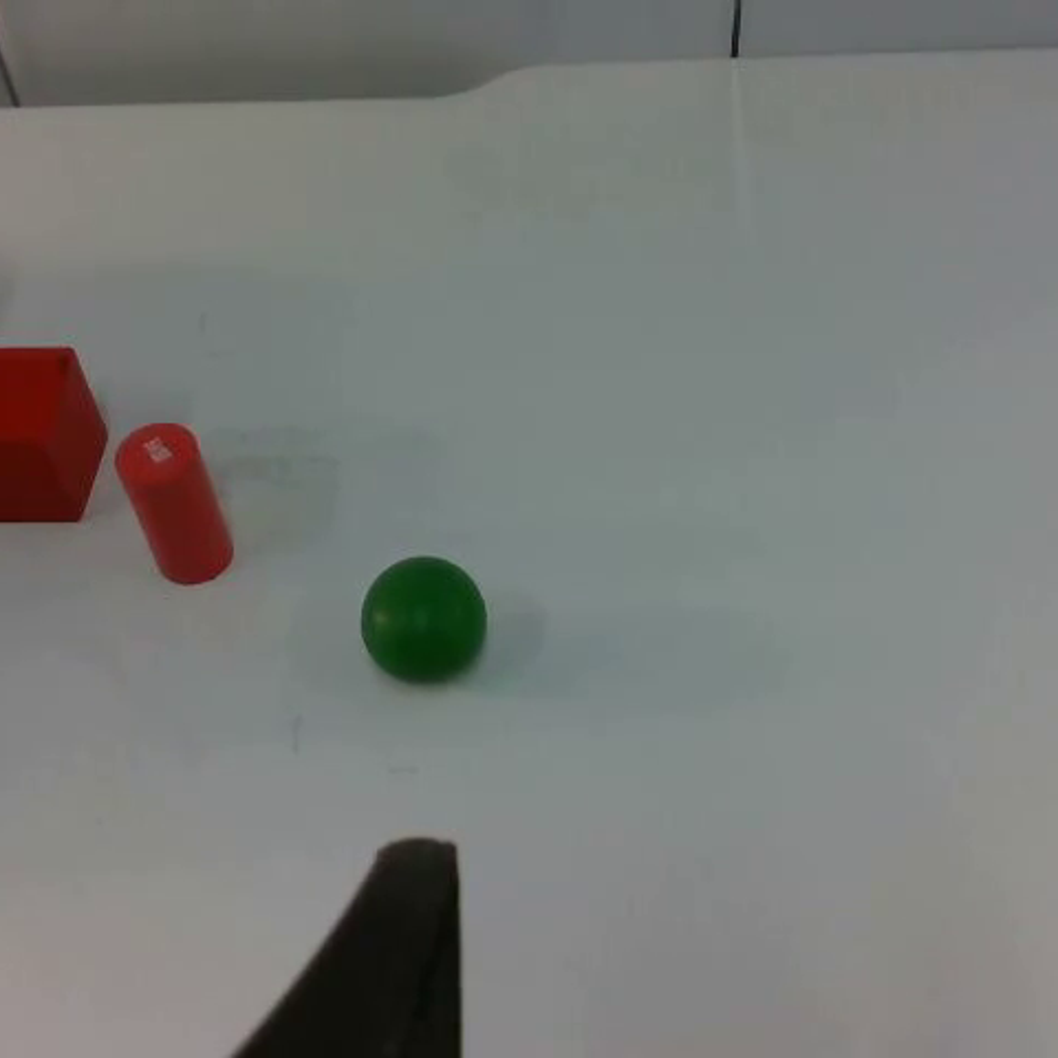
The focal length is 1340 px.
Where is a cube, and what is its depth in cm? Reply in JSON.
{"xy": [14, 433], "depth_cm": 49.2}
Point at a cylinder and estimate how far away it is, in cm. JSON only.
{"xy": [177, 503], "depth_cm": 47.1}
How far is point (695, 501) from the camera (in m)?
0.519
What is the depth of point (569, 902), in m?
0.414
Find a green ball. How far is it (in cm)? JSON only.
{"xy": [424, 620], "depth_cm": 44.8}
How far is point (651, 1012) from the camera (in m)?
0.391
